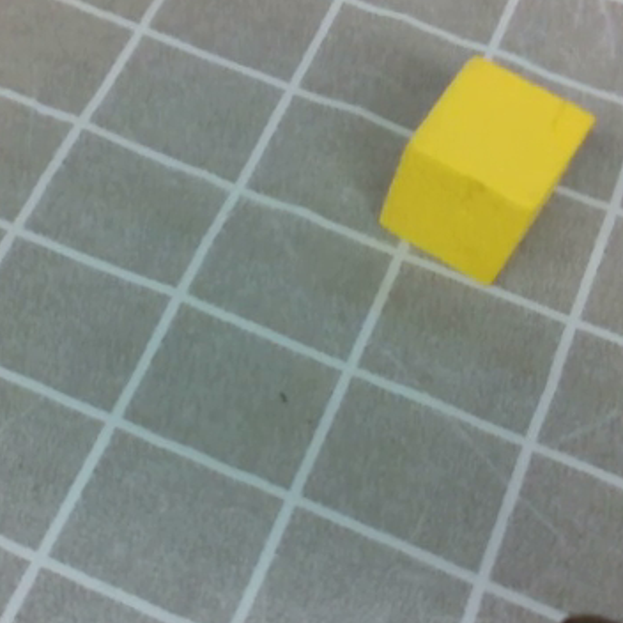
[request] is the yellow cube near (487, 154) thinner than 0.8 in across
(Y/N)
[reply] N
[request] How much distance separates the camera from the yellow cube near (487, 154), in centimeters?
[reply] Looks like 26.4 cm.
